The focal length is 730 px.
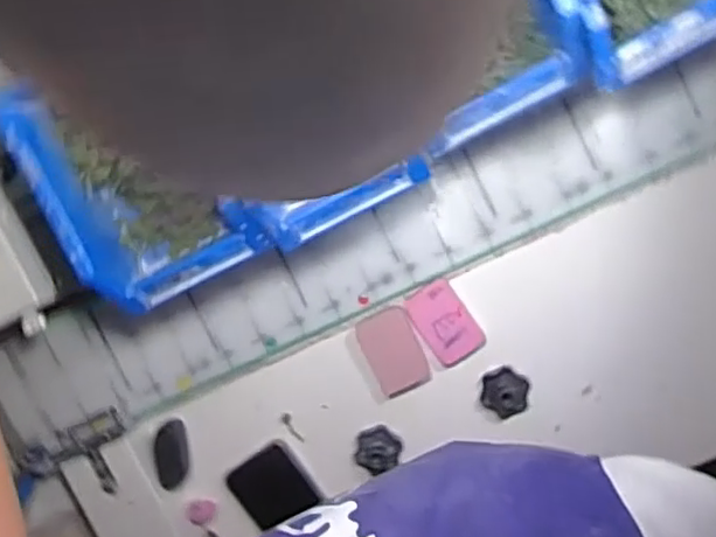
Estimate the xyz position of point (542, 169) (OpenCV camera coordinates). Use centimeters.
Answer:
(16.0, -8.5, 63.3)

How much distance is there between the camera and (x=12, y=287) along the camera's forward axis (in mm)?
595

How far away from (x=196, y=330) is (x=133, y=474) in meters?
0.14

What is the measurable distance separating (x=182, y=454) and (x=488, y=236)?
35.2 cm

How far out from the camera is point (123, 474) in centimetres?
67.3

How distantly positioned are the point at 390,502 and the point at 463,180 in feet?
1.12

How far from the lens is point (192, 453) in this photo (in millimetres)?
700

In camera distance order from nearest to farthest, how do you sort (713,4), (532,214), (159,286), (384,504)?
(384,504) → (713,4) → (159,286) → (532,214)

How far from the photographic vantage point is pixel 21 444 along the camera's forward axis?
2.356ft

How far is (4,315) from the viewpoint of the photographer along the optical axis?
23.42 inches

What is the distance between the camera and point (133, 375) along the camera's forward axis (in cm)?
69.0

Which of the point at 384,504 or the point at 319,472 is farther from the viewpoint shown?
the point at 319,472

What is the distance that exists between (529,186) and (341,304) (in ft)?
0.64

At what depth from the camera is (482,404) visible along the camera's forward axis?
2.181 ft

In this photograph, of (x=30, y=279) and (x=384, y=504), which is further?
(x=30, y=279)

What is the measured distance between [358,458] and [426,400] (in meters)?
0.08

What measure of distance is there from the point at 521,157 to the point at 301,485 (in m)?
0.36

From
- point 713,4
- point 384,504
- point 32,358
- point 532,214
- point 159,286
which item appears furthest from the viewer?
point 32,358

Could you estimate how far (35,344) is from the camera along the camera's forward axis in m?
0.70

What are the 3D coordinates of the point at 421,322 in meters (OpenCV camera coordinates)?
(0.056, 0.049, 0.654)

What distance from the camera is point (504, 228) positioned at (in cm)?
63.8

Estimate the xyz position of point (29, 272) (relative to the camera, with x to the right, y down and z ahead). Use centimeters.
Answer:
(-26.5, 0.3, 59.1)

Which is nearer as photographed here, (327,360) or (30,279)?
(30,279)
